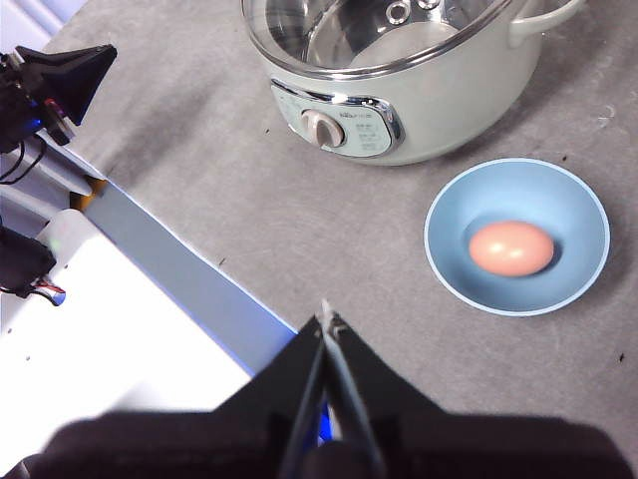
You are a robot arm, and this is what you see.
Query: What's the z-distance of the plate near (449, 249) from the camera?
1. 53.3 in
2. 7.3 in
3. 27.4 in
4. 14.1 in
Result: 4
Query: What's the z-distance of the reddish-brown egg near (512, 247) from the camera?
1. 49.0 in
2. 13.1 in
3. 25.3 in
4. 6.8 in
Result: 2
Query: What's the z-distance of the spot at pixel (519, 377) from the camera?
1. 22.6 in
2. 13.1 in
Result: 2
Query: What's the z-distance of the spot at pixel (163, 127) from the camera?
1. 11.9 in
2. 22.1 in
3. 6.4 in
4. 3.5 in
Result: 2
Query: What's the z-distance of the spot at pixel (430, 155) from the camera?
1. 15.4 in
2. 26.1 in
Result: 1
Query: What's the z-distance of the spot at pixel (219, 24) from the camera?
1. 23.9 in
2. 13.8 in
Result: 1
